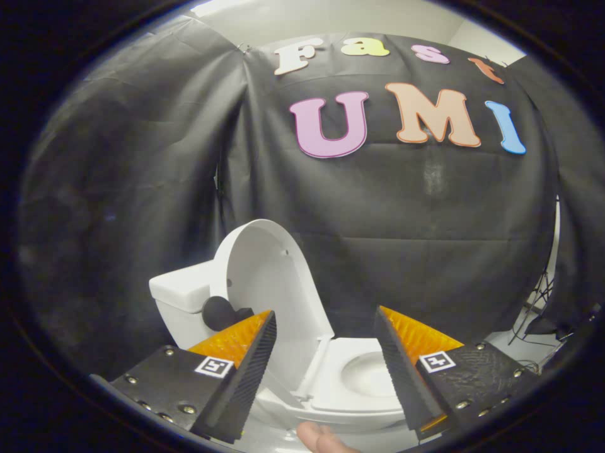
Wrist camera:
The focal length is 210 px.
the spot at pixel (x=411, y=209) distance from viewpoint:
65.2 cm
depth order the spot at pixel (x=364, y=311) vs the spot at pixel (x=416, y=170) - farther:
the spot at pixel (x=364, y=311)
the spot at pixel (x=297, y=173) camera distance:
79.0 cm
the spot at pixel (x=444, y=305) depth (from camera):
60.1 cm
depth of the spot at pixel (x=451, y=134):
54.8 cm
